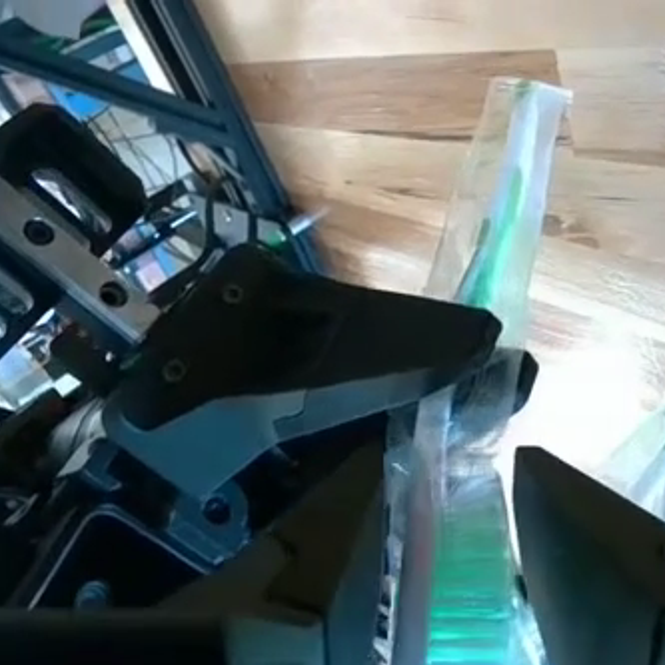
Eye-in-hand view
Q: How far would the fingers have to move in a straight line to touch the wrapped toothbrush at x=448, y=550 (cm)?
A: 1.2 centimeters
